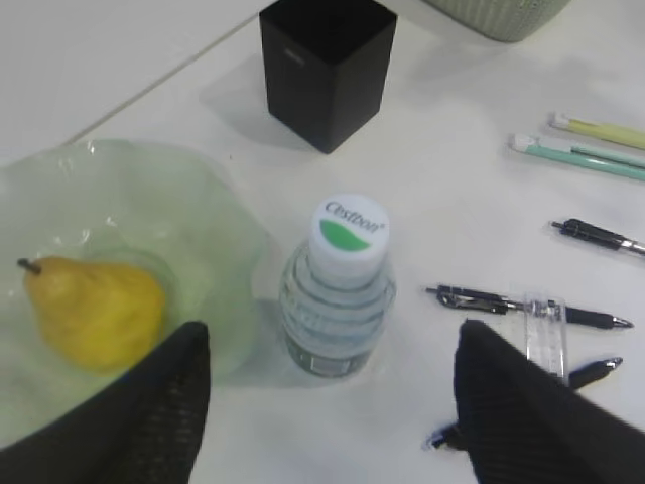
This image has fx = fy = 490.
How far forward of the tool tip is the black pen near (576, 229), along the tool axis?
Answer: Approximately 25.8 cm.
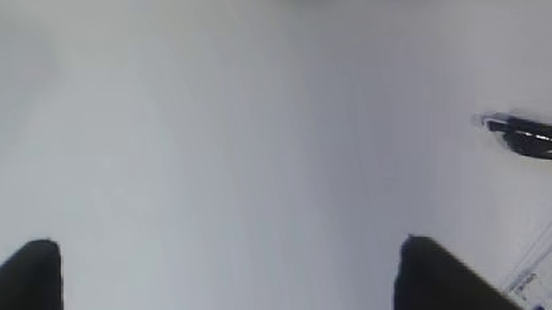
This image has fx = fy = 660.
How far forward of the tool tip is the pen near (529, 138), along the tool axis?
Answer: Approximately 17.9 cm.
